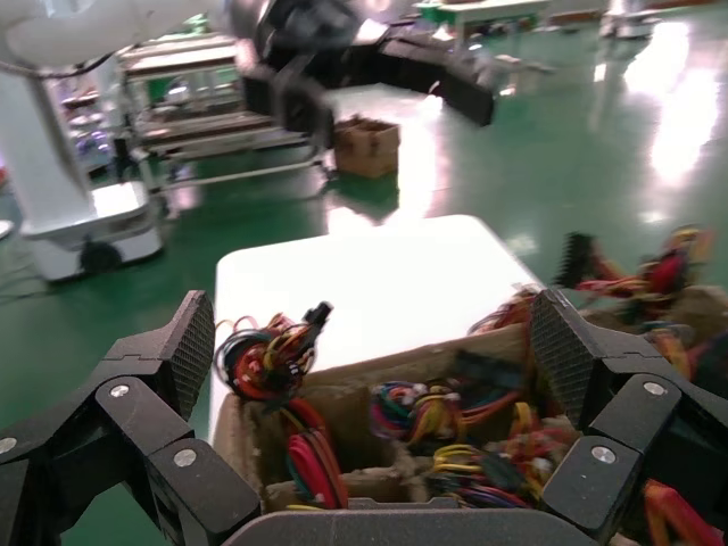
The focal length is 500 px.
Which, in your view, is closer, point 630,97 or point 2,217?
point 2,217

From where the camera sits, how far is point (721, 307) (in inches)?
15.67

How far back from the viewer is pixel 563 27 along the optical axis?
671.9cm

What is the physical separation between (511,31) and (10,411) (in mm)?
6581

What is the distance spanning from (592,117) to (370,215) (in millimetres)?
2196

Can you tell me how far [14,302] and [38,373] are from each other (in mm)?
661

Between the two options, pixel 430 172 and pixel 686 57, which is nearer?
pixel 430 172

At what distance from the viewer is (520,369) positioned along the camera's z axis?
14.47 inches

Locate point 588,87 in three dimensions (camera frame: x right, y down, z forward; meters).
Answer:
(2.014, -1.674, 4.562)

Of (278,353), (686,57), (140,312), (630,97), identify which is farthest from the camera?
(686,57)

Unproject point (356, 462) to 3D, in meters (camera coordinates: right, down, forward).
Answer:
(-0.006, 0.150, 0.391)

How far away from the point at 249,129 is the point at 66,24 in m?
2.654

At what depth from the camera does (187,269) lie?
8.165 feet

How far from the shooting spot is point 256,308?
89.6cm

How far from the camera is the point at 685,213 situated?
8.609ft

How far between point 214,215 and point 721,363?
2.884 metres

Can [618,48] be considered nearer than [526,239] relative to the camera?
No

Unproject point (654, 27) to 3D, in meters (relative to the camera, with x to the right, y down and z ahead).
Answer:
(3.596, -3.042, 6.324)

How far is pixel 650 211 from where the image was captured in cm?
266.1

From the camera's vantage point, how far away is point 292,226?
9.119ft

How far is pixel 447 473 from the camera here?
11.34 inches

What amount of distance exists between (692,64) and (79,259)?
18.235ft

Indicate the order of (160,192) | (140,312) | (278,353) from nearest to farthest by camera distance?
(278,353) → (140,312) → (160,192)
